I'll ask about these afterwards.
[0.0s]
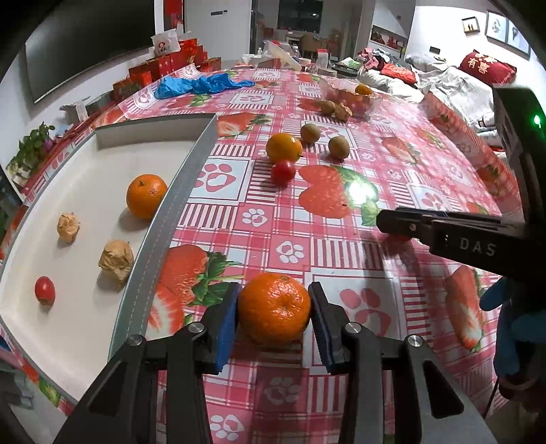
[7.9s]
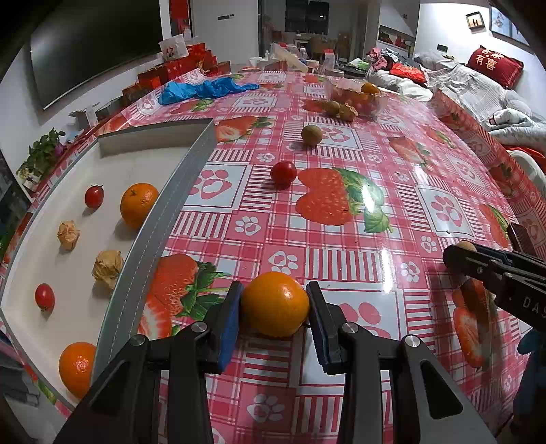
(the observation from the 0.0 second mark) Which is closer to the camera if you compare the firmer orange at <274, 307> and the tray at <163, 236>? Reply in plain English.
Of the firmer orange at <274, 307> and the tray at <163, 236>, the lower depth value goes to the firmer orange.
